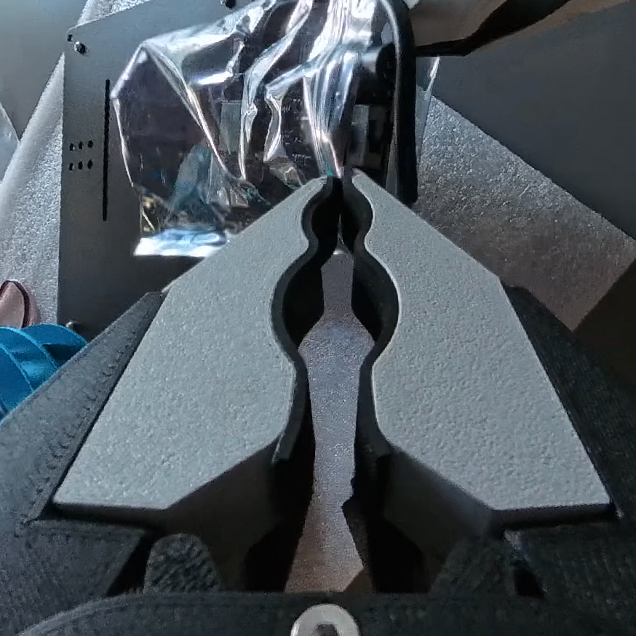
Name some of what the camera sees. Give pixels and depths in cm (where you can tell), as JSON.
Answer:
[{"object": "black cable", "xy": [398, 20]}, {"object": "grey metal plate", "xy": [88, 110], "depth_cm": 28.4}]

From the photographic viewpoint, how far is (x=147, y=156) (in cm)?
19.0

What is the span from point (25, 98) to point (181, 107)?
0.211 meters

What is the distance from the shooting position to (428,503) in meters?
0.072

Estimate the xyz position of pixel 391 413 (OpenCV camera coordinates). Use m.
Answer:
(0.010, 0.011, 0.077)

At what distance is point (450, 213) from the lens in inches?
7.32

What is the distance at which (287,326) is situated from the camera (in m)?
0.099

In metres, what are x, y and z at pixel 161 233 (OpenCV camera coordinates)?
(-0.052, -0.030, 0.199)

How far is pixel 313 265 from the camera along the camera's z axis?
4.11 inches

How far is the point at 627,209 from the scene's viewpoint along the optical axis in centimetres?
15.9

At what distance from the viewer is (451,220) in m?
0.186

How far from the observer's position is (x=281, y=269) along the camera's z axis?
0.101m
